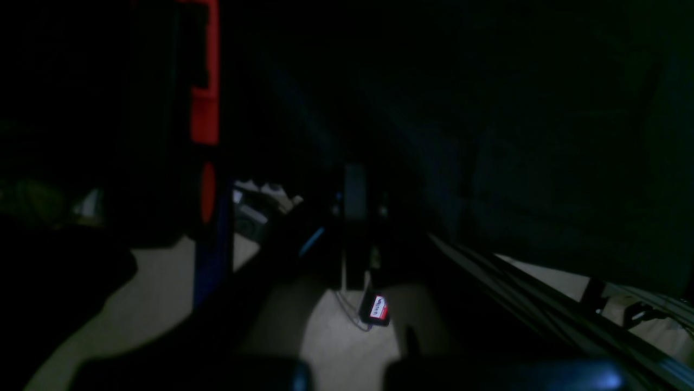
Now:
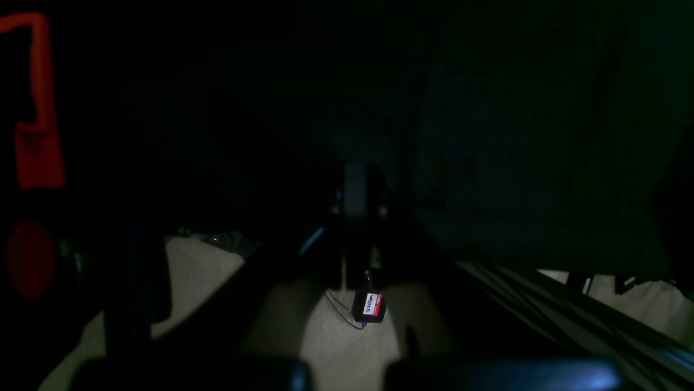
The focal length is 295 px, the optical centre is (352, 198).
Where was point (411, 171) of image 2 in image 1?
[471, 173]
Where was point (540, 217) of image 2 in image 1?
[571, 224]
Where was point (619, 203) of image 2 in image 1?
[639, 220]
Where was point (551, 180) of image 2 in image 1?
[583, 193]
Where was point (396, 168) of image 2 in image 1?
[460, 169]
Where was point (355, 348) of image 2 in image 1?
[358, 351]
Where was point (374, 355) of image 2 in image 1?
[376, 361]
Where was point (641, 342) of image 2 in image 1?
[647, 358]
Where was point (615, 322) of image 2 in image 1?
[624, 338]
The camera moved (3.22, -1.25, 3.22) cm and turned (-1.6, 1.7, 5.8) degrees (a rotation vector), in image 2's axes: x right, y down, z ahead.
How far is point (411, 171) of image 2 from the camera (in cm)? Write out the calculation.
In image 1: (471, 173)
Lens distortion: small
Corrected for the turn = (471, 173) rotated by (1.6, -1.7, -5.8) degrees = (458, 154)
Parallax in x = 458 - 411 = 47 px
Pixels from centre = 458 - 352 = 106 px
Depth = (focal length · move right - pixels from centre · move ahead) / parallax = (295 · 3.22 - 106 · 3.22) / 47 = (949.9 - 341.32) / 47 = 608.58 / 47 = 12.9 cm
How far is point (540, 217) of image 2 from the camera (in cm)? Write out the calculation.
In image 1: (571, 224)
Lens distortion: small
Corrected for the turn = (571, 224) rotated by (1.6, -1.7, -5.8) degrees = (559, 194)
Parallax in y = 194 - 217 = -23 px
Pixels from centre = 194 - 198 = -4 px
Depth = (focal length · move down - pixels from centre · move ahead) / parallax = (295 · (-1.25) - (-4) · 3.22) / (-23) = (-368.75 - (-12.88)) / (-23) = -355.87 / (-23) = 15.5 cm
